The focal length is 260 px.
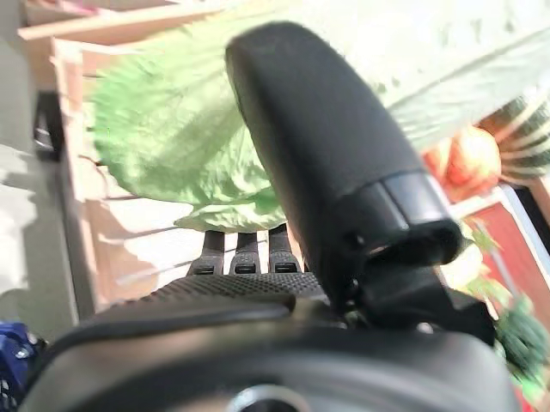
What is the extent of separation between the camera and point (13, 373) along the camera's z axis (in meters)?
0.333

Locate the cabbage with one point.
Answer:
[162, 136]
